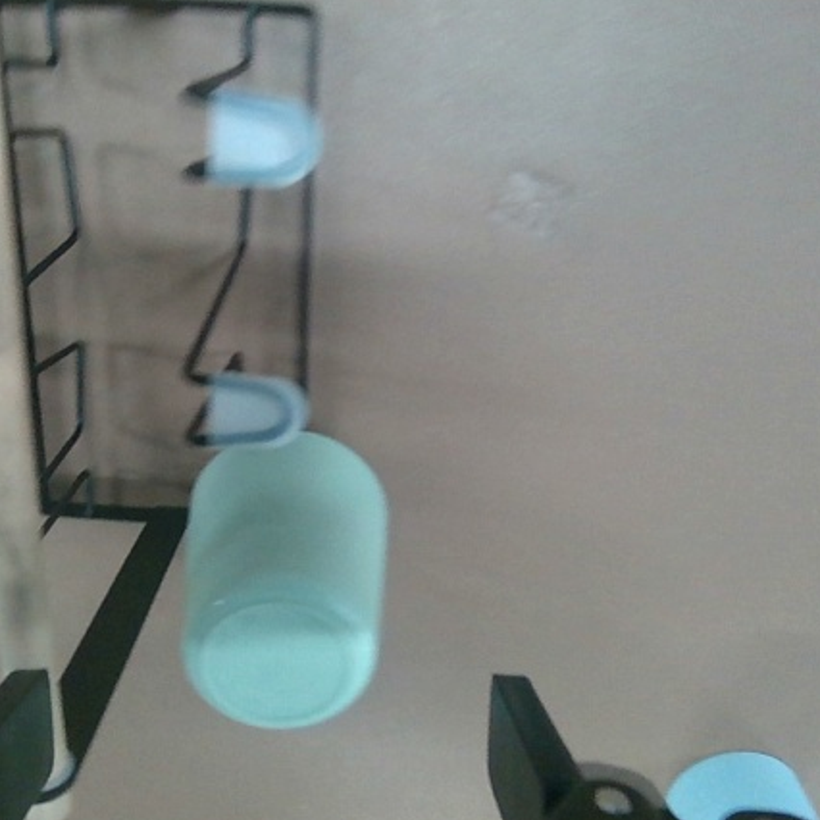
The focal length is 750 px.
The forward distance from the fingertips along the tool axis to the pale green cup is 0.08 m.
